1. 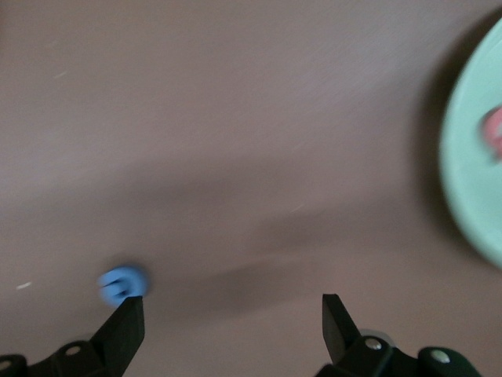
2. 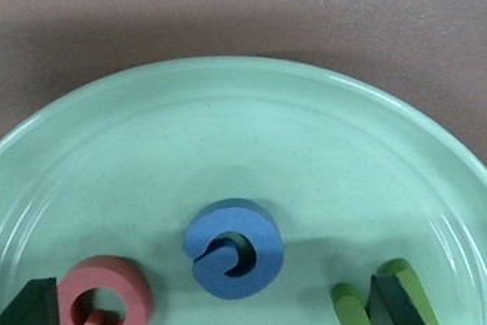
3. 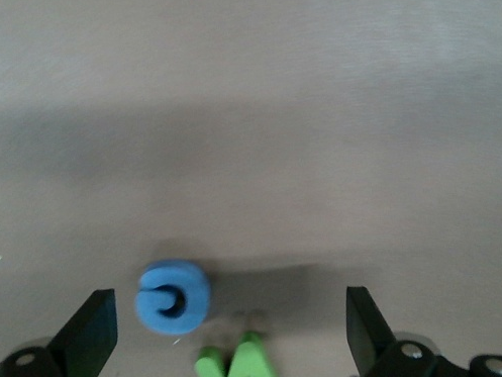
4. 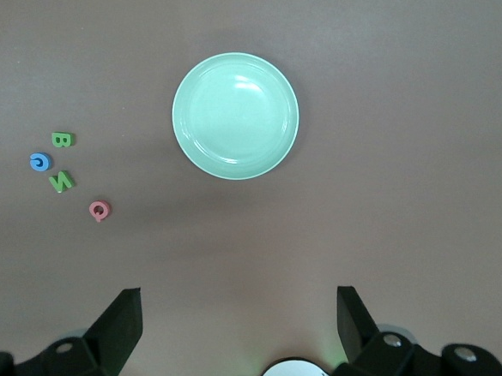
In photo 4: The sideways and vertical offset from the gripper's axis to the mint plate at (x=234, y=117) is 1 in left and 4 in up.
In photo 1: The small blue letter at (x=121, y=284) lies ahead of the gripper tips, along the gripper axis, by 3 in.
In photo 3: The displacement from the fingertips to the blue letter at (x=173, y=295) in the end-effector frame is 1 in left, 0 in down and 0 in forward.
